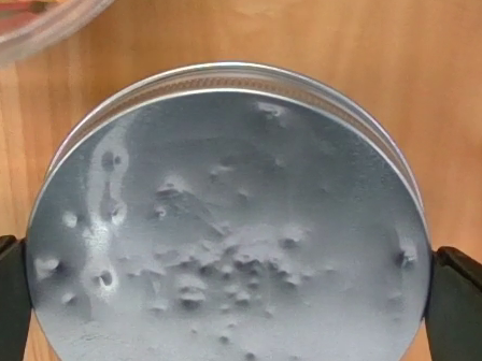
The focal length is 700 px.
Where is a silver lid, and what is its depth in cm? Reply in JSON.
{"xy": [230, 234], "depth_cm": 13.3}
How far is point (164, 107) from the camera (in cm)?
12.7
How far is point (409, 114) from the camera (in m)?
0.215
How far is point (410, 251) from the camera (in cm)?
13.3
